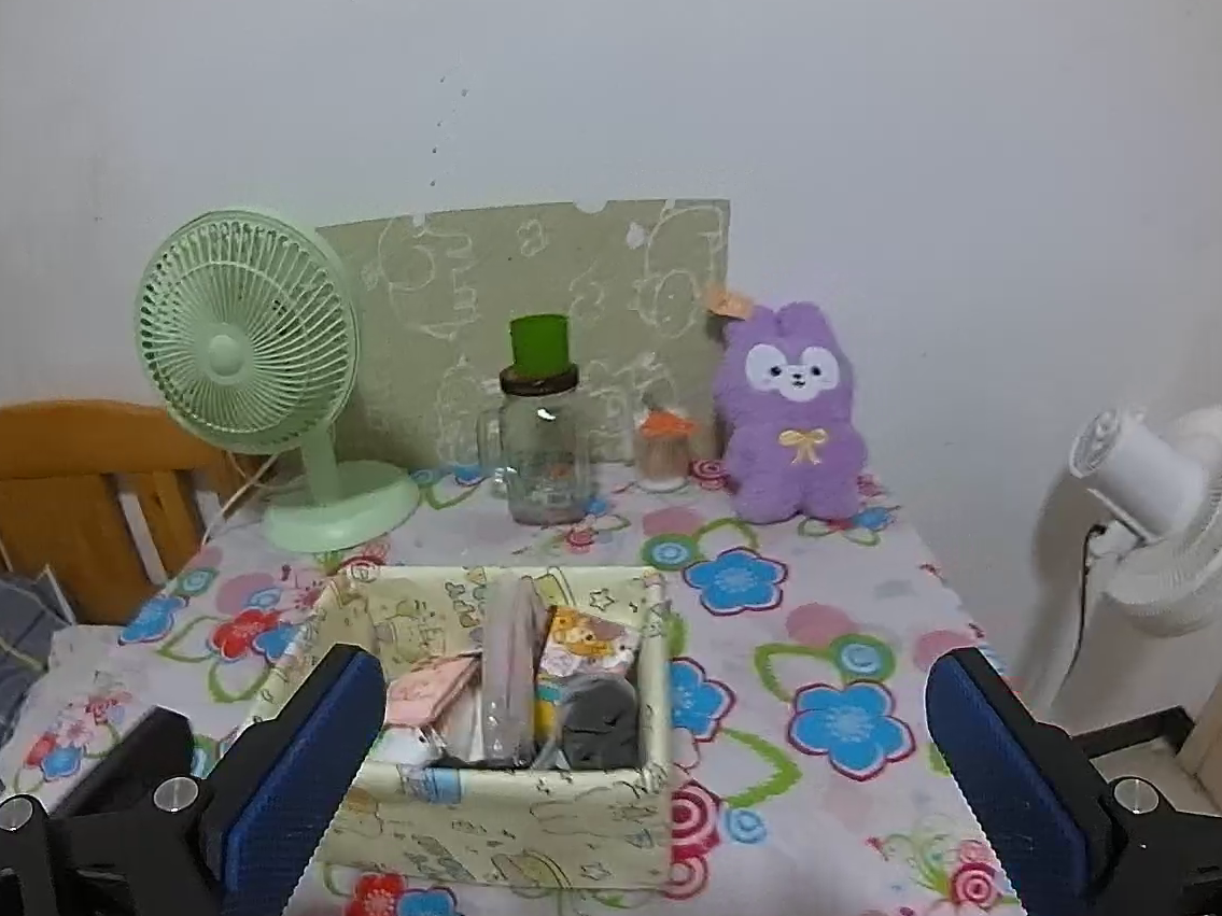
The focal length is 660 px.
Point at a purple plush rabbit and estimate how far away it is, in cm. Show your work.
Location: (795, 414)
Edge pixels: (715, 412), (853, 401)
Size in the image = √((853 − 715)² + (412 − 401)²) = 138 px
Real size ≈ 13.3 cm
Distance from the camera = focal length × real size ÷ size in the image = 660 × 13.3 ÷ 138 = 63.6 cm
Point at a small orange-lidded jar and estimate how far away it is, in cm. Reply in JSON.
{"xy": [663, 454], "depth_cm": 64.4}
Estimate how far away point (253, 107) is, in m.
0.55
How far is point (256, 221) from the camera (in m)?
0.41
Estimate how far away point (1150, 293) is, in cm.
66.2
